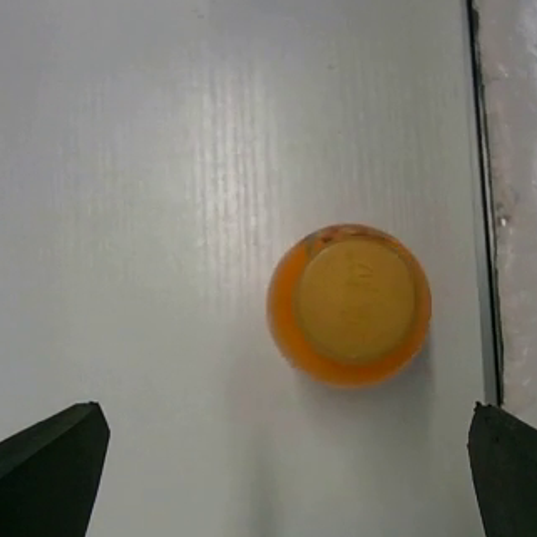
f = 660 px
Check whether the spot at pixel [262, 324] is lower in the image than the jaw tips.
no
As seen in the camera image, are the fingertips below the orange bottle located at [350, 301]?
yes
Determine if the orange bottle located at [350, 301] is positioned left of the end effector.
no
